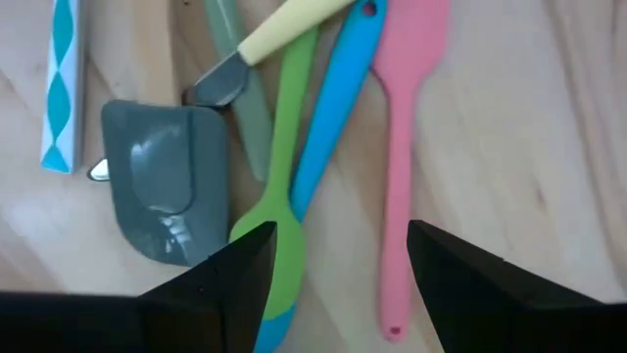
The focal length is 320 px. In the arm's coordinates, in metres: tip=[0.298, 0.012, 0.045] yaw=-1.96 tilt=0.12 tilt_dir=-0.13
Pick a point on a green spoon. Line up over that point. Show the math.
Green spoon: at (272, 209)
Where the gripper would land: (337, 185)
Gap right in the image ≈ -0.032 m
Gap up in the image ≈ -0.008 m
Image right, in the arm's axes = (cos(yaw), sin(yaw)) = (cos(-1.96), sin(-1.96)) = (-0.379, -0.925)
Image up, in the arm's axes = (-sin(yaw), cos(yaw)) = (0.925, -0.379)
Move = gap right * image right + gap up * image up = -0.032 * (-0.379, -0.925) + (-0.008) * (0.925, -0.379) = (0.005, 0.033) m
New position = tip + move = (0.298, 0.012) + (0.005, 0.033) = (0.303, 0.045) m
Distance to move = sqrt(0.005^2 + 0.033^2) = 0.033 m
Lined up already (within 0.02 m)? 0.033 >= 0.02, so no
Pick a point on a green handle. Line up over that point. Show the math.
Green handle: at (249, 104)
Where the gripper would land: (337, 185)
Gap right in the image ≈ -0.043 m
Gap up in the image ≈ 0.042 m
Image right, in the arm's axes = (cos(yaw), sin(yaw)) = (cos(-1.96), sin(-1.96)) = (-0.379, -0.925)
Image up, in the arm's axes = (-sin(yaw), cos(yaw)) = (0.925, -0.379)
Move = gap right * image right + gap up * image up = -0.043 * (-0.379, -0.925) + 0.042 * (0.925, -0.379) = (0.055, 0.024) m
New position = tip + move = (0.298, 0.012) + (0.055, 0.024) = (0.353, 0.036) m
Distance to move = sqrt(0.055^2 + 0.024^2) = 0.060 m
Lined up already (within 0.02 m)? 0.060 >= 0.02, so no
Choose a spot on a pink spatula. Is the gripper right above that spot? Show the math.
Pink spatula: at (412, 44)
Where the gripper would land: (337, 185)
Gap right in the image ≈ 0.034 m
Gap up in the image ≈ 0.069 m
Image right, in the arm's axes = (cos(yaw), sin(yaw)) = (cos(-1.96), sin(-1.96)) = (-0.379, -0.925)
Image up, in the arm's axes = (-sin(yaw), cos(yaw)) = (0.925, -0.379)
Move = gap right * image right + gap up * image up = 0.034 * (-0.379, -0.925) + 0.069 * (0.925, -0.379) = (0.051, -0.058) m
New position = tip + move = (0.298, 0.012) + (0.051, -0.058) = (0.349, -0.046) m
Distance to move = sqrt(0.051^2 + (-0.058)^2) = 0.077 m
Lined up (within 0.02 m)? 0.077 >= 0.02, so no
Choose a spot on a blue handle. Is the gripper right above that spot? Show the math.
Blue handle: at (360, 34)
Where the gripper would land: (337, 185)
Gap right in the image ≈ 0.008 m
Gap up in the image ≈ 0.072 m
Image right, in the arm's axes = (cos(yaw), sin(yaw)) = (cos(-1.96), sin(-1.96)) = (-0.379, -0.925)
Image up, in the arm's axes = (-sin(yaw), cos(yaw)) = (0.925, -0.379)
Move = gap right * image right + gap up * image up = 0.008 * (-0.379, -0.925) + 0.072 * (0.925, -0.379) = (0.064, -0.035) m
New position = tip + move = (0.298, 0.012) + (0.064, -0.035) = (0.362, -0.023) m
Distance to move = sqrt(0.064^2 + (-0.035)^2) = 0.073 m
Lined up (within 0.02 m)? 0.073 >= 0.02, so no
